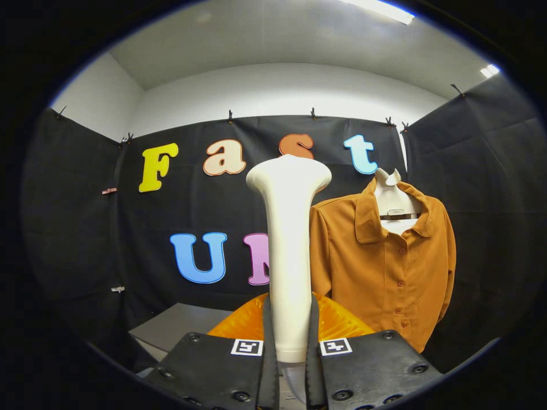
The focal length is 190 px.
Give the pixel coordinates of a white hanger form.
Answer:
(392, 199)

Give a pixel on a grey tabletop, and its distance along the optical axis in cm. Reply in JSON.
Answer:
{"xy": [174, 327], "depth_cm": 37.3}

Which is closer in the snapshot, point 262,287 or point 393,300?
point 393,300

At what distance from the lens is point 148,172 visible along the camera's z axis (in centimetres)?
90.4

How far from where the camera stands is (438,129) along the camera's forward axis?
2.099 feet

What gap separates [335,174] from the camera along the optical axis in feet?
3.150

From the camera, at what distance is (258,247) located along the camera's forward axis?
2.910ft

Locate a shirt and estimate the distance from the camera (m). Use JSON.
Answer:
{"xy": [388, 267], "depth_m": 0.346}

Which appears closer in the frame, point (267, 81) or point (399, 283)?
point (399, 283)

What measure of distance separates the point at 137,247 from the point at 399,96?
2360 millimetres

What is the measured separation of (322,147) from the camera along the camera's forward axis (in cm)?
98.8

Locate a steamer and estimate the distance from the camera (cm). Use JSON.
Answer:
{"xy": [288, 250], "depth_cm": 12.3}

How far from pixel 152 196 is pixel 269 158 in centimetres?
70.2

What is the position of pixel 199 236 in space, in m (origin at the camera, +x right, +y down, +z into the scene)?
(-0.383, 0.176, 0.889)

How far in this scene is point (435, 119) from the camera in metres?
0.641

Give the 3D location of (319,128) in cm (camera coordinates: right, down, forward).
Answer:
(26.8, -53.4, 101.3)

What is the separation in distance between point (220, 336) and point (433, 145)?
122.2 cm

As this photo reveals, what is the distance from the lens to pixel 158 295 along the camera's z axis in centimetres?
82.5

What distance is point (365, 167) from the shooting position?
0.967 meters

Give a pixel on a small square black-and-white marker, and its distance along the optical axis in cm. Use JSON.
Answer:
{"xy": [247, 347], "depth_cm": 5.7}

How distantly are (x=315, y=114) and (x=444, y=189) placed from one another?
3.038 feet

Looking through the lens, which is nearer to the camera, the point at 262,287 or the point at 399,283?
the point at 399,283
